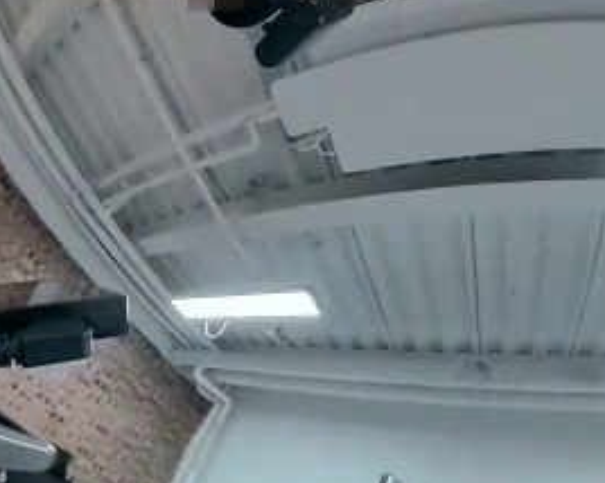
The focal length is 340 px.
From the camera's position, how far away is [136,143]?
7.343 ft

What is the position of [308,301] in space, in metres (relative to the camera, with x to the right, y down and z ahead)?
(0.024, 0.305, 1.768)

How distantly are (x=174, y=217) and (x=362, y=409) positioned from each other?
207.2 cm

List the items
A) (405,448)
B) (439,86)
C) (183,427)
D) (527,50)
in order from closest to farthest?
(527,50)
(439,86)
(405,448)
(183,427)

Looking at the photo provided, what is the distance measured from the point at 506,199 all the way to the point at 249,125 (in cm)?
113.5

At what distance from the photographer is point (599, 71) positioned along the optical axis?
868mm

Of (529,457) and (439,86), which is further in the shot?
(529,457)

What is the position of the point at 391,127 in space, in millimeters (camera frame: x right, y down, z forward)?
(329, -455, 1323)

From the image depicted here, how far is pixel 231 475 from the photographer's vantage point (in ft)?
8.152

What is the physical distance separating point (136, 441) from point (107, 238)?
1.646 metres

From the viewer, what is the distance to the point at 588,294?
5.126ft

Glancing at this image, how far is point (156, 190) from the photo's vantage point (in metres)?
2.486

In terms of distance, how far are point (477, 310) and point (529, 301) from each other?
35.6 cm

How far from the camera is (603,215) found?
51.68 inches

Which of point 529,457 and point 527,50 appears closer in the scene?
point 527,50

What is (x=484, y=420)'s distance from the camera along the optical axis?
202.1cm

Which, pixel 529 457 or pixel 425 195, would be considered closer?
pixel 425 195

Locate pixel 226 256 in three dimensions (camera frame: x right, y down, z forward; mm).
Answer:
(-581, 103, 2706)

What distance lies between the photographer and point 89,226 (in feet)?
7.555

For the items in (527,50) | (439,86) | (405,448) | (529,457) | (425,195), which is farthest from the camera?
(405,448)

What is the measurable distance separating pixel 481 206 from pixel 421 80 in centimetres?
56.7

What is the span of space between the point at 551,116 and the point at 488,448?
2135 mm

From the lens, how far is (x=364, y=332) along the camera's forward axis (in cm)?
263.4
